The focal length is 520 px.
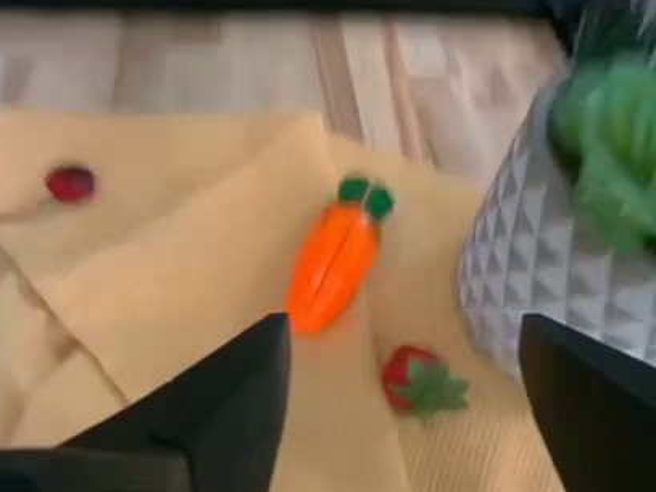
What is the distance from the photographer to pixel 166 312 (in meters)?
0.27

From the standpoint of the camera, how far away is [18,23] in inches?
15.78

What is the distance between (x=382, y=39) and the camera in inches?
16.78

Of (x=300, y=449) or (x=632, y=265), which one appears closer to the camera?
(x=632, y=265)

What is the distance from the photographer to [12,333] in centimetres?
25.3

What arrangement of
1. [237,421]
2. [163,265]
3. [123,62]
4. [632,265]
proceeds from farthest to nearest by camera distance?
1. [123,62]
2. [163,265]
3. [632,265]
4. [237,421]

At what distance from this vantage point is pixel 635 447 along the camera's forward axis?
0.07 m

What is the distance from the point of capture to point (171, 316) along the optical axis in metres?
0.27

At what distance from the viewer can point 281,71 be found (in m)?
0.39

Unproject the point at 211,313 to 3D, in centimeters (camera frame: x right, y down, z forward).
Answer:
(-5.8, 3.4, 27.2)

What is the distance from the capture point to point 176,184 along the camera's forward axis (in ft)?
1.03

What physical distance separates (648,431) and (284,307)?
224 mm

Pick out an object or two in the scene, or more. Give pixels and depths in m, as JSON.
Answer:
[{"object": "carrot", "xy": [336, 260], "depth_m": 0.262}, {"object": "strawberry", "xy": [419, 379], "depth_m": 0.243}]

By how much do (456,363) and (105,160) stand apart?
0.23 metres

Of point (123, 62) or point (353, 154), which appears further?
point (123, 62)

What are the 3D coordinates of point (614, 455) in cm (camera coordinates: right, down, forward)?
(4.1, 3.0, 7.2)

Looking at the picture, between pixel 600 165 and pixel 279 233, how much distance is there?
0.578 feet

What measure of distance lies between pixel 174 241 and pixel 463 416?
0.18 meters
